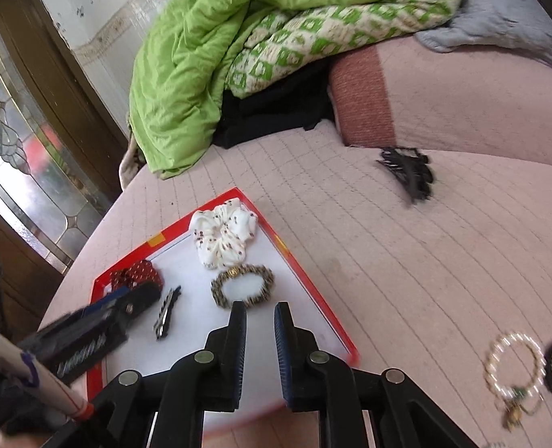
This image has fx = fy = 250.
Find the distance between point (146, 143) and the camera.
a. 0.485m
b. 0.326m

a.

Depth of point (387, 91) from the viewer?
a. 0.328m
b. 0.639m

a.

Along the viewing direction, how far away is point (133, 299)?
a. 0.149m
b. 0.260m

a.

